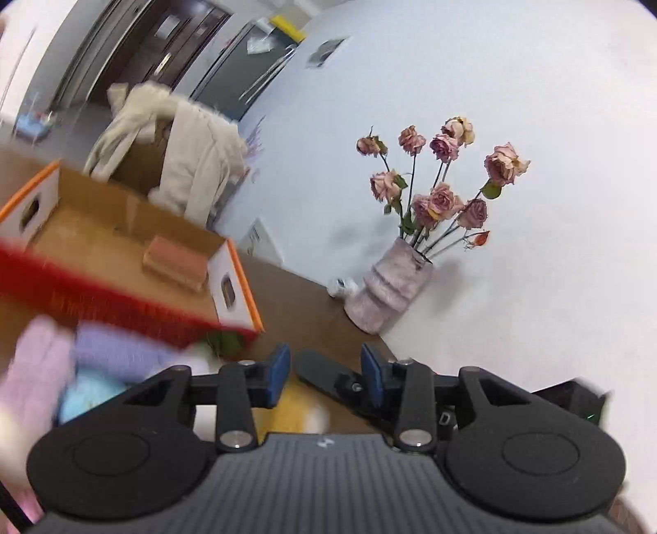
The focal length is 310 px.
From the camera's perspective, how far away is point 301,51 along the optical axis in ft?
7.284

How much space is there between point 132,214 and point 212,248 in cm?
14.9

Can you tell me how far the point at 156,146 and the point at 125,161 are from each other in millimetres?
119

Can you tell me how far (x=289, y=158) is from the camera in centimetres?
154.8

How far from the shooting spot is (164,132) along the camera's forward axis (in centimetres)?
85.0

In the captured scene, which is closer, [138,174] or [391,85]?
[138,174]

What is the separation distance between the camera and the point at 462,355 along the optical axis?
25.24 inches

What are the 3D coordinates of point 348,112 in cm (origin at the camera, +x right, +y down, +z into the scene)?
(10.1, -76.1, 130.0)

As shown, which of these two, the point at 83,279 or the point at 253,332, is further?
the point at 253,332

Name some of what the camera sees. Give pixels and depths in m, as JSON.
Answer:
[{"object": "pink block", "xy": [177, 263], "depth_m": 0.399}, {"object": "brown table", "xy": [296, 304], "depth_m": 0.633}, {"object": "blue plush", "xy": [90, 399], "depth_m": 0.159}, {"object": "box", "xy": [123, 255], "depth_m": 0.366}]

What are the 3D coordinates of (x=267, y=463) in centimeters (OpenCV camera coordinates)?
(-1.2, 3.7, 5.2)

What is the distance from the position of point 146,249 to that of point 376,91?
1.225m

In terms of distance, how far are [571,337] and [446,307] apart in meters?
0.320

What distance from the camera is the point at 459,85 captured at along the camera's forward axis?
34.34 inches

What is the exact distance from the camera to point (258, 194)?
1666 mm

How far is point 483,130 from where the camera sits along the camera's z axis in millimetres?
761

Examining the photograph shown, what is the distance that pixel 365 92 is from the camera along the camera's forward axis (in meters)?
1.266

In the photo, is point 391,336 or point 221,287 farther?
point 391,336
